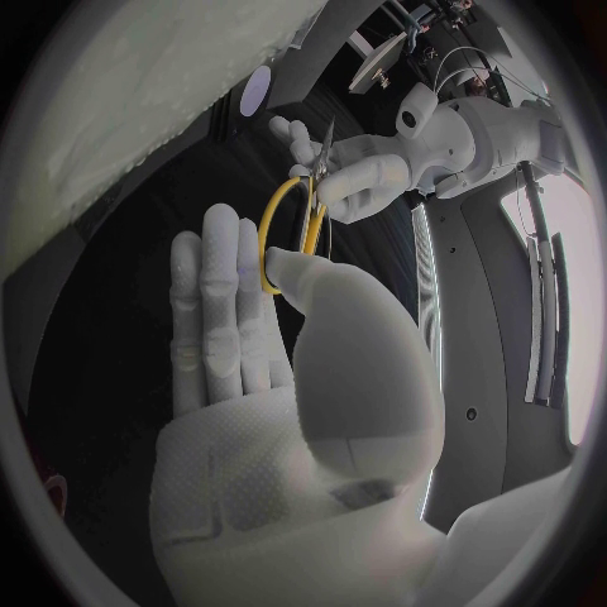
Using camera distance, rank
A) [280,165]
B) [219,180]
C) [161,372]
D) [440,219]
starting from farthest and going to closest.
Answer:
[440,219] > [280,165] > [219,180] > [161,372]

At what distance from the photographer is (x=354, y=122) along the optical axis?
1.666m

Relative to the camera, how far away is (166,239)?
1.248 feet

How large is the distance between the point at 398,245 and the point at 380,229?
385 mm

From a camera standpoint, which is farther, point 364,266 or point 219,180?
point 364,266

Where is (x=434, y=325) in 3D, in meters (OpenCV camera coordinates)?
(1.229, 0.163, 1.260)

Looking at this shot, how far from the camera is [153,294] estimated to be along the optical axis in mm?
344

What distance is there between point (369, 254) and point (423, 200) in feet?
6.673

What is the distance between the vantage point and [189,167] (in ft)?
1.461

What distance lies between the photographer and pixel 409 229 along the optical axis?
186.1cm

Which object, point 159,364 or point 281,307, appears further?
point 281,307

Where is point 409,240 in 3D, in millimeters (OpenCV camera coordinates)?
(1312, -595, 1739)

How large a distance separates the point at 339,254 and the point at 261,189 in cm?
46.1

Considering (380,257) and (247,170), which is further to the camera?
(380,257)

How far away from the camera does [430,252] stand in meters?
1.626

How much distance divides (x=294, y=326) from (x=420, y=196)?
107.61 inches

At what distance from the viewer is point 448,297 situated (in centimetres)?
125.3

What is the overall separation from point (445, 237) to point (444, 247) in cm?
13.7

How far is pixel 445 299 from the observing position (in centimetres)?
127.2

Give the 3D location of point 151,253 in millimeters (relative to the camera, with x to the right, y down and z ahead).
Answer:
(-396, -107, 351)

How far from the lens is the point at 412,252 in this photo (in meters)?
1.740

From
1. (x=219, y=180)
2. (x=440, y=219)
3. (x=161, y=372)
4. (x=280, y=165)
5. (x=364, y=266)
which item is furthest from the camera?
(x=440, y=219)

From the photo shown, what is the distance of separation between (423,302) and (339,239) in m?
1.215
